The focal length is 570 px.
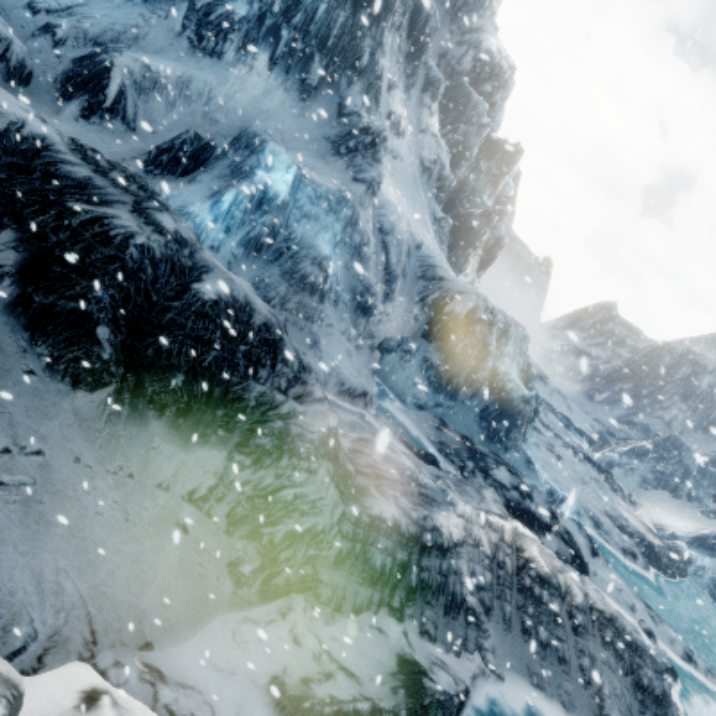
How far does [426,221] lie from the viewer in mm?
32556

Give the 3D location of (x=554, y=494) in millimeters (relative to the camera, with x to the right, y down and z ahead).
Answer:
(9253, 6444, 25535)

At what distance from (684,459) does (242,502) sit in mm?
57053

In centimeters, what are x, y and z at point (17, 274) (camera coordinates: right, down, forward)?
(-448, -107, 840)

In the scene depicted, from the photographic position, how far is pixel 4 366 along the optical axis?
750cm

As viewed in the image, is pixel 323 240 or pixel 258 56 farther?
pixel 258 56

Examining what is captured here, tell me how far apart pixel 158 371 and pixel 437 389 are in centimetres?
1658

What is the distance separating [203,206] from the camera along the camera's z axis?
17.6 m

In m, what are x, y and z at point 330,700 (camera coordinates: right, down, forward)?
(-0.33, 4.36, 7.08)

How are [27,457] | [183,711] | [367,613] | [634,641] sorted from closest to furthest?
[183,711], [27,457], [367,613], [634,641]

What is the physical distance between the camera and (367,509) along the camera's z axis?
10.4m

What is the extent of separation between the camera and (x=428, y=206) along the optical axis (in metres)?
34.8

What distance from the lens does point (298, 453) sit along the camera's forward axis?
9827 mm

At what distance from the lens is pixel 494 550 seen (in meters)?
13.0

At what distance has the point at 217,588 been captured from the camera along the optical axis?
7.73 metres

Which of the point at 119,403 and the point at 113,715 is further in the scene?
the point at 119,403

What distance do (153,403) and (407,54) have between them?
31005mm

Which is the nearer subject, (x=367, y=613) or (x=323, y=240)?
(x=367, y=613)

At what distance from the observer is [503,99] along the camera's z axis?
41.9m

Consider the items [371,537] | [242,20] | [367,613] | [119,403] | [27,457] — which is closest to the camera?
[27,457]

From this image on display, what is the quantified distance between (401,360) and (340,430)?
27.8 feet

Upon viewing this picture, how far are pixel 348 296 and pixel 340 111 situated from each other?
10531 millimetres

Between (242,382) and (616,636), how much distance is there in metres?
11.4
